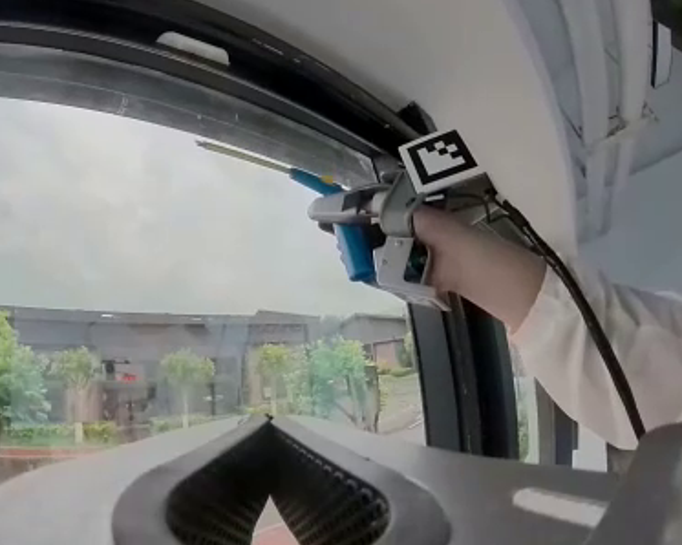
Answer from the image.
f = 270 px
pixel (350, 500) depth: 64 mm.
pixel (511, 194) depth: 1029 mm.
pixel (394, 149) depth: 472 mm.
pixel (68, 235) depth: 176 mm.
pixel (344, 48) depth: 407 mm.
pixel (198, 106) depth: 306 mm.
